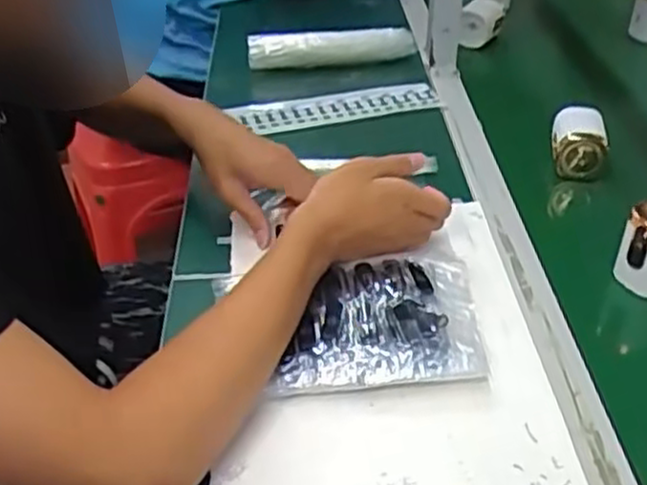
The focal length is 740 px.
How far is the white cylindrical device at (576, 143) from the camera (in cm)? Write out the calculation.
Endpoints: (579, 105), (579, 180)
Real span ≈ 8.4 cm
Apparent span = 180 − 105 = 75 px
Distance from the camera = focal length × real span ÷ apparent span = 740 × 8.4 ÷ 75 = 82.9 cm
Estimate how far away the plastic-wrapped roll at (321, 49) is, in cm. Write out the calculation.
Endpoints: (248, 53), (416, 44)
Real span ≈ 23.1 cm
Apparent span = √((416 − 248)² + (53 − 44)²) = 168 px
Distance from the camera = focal length × real span ÷ apparent span = 740 × 23.1 ÷ 168 = 101.8 cm
